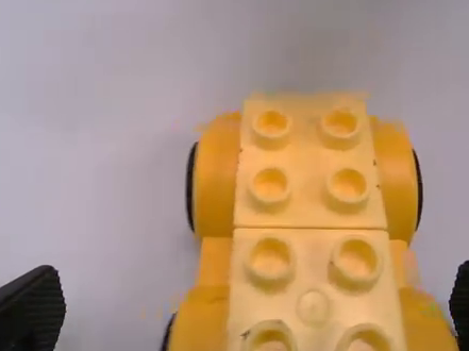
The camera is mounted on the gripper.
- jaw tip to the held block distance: 2 cm
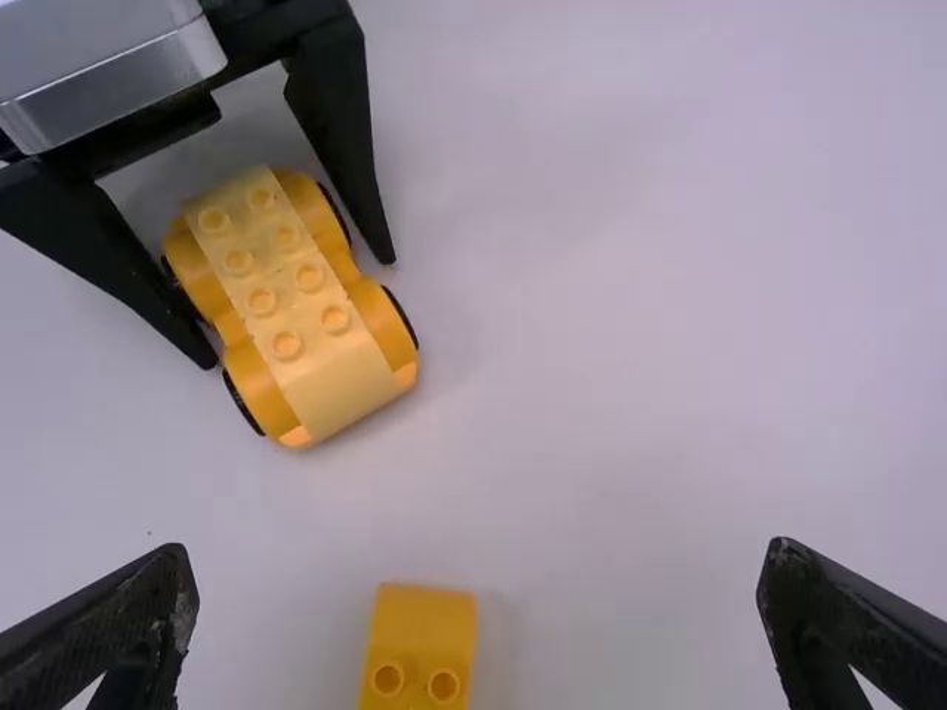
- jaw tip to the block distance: 9 cm
